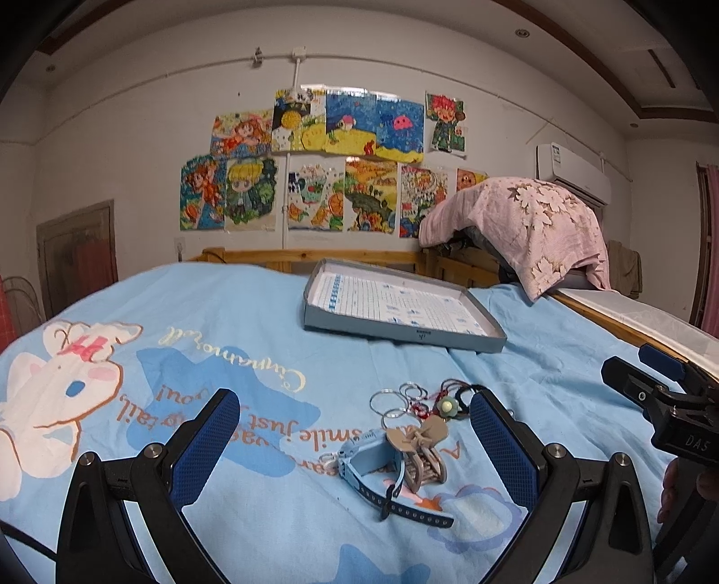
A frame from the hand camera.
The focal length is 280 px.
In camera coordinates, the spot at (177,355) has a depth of 25.5 centimeters.
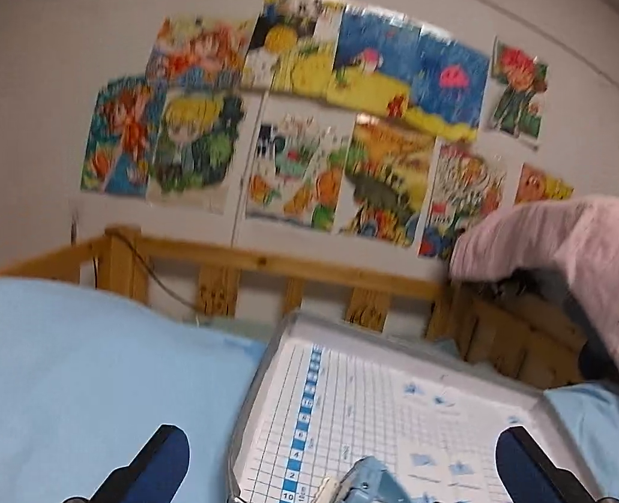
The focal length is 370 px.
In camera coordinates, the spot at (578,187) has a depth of 113.3 centimeters.
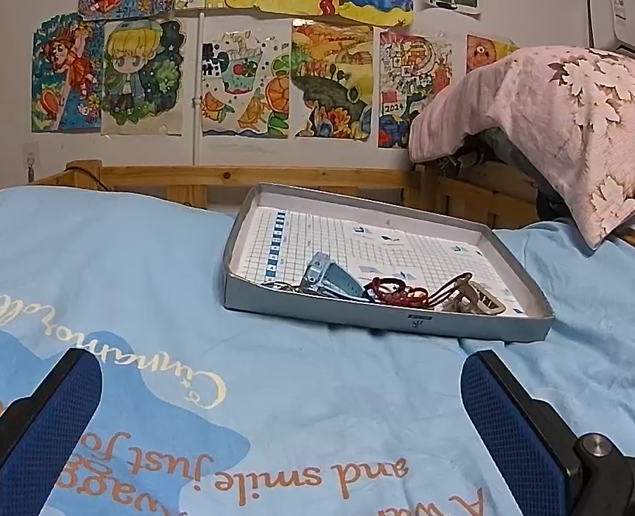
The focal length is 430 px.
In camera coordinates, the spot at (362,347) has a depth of 38.1 centimeters.
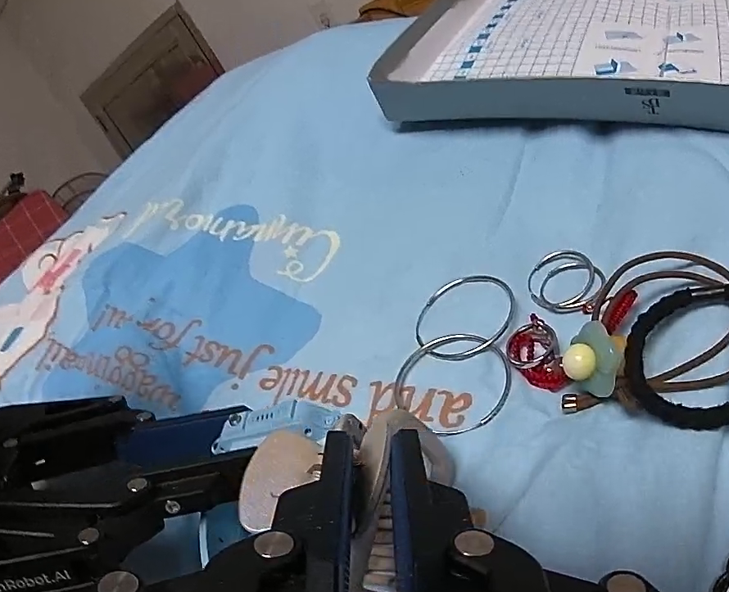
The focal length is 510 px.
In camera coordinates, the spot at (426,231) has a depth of 26.5 centimeters.
